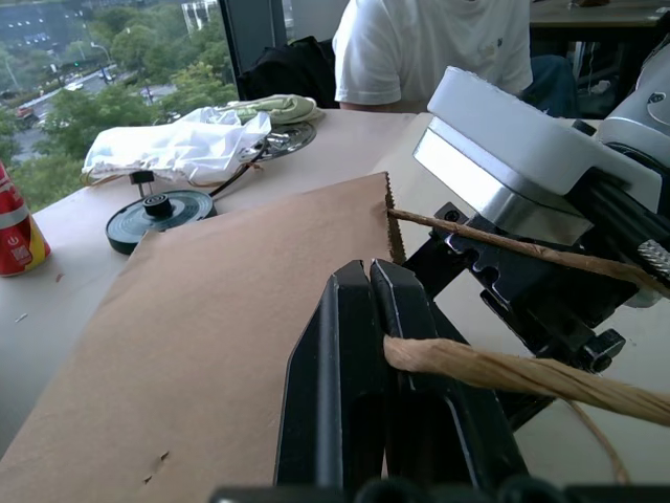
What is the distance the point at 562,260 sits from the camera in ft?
0.375

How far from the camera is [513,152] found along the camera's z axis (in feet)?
0.327

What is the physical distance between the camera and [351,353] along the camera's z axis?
61 millimetres

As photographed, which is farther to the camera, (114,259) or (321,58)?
(321,58)

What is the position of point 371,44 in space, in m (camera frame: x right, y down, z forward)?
(0.075, -0.420, 0.827)

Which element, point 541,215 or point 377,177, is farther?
point 377,177

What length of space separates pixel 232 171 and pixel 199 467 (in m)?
0.456

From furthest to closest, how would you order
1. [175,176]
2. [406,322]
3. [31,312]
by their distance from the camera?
[175,176], [31,312], [406,322]

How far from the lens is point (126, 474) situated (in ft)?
0.368

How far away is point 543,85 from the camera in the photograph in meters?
1.032

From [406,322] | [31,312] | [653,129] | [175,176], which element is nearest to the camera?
[406,322]

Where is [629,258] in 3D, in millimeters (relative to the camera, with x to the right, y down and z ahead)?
(76, 1, 106)

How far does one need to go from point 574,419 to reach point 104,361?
0.231m

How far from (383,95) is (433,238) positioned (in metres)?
0.753

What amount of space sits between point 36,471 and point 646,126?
218 mm

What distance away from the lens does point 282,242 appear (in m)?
0.169

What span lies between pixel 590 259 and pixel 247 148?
1.644 ft

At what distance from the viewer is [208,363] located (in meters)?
0.136

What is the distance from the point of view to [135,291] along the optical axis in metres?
0.181

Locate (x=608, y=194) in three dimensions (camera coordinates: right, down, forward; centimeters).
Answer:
(6.7, -1.5, 10.0)

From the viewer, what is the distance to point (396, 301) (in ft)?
0.234

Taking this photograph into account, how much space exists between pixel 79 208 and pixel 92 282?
0.578ft
